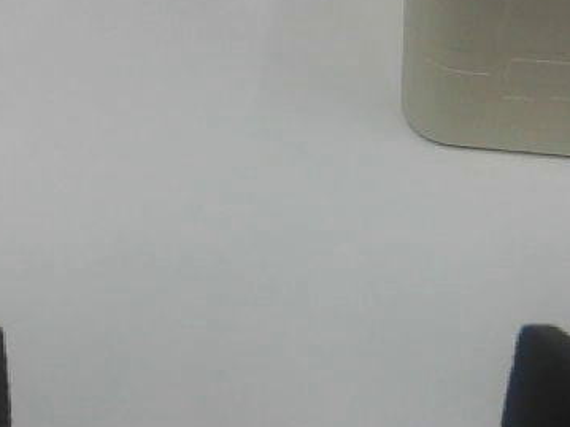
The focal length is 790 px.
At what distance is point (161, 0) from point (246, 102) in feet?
0.390

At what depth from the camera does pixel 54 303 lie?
1.334 feet

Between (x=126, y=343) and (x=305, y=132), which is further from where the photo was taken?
(x=305, y=132)

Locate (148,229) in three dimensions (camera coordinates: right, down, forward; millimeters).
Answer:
(-75, 9, 436)

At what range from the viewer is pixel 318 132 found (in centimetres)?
48.1

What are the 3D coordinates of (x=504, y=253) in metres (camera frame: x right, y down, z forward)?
(0.116, 0.021, 0.428)

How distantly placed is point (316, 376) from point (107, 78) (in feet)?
0.797

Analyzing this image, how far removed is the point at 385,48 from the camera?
52.6 cm

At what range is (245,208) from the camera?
1.460 ft

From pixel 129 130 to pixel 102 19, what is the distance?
0.357 ft

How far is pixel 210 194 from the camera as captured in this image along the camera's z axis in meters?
0.451

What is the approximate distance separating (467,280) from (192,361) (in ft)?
0.483

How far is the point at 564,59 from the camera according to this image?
0.398m

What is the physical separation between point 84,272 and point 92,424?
0.084 metres

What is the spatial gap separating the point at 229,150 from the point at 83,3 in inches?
6.89

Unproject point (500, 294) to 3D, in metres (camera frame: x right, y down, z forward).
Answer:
(0.110, 0.041, 0.414)

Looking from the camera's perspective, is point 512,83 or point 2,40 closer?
point 512,83

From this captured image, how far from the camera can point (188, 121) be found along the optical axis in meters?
0.485

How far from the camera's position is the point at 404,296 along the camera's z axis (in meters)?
0.412

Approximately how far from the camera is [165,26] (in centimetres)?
53.8
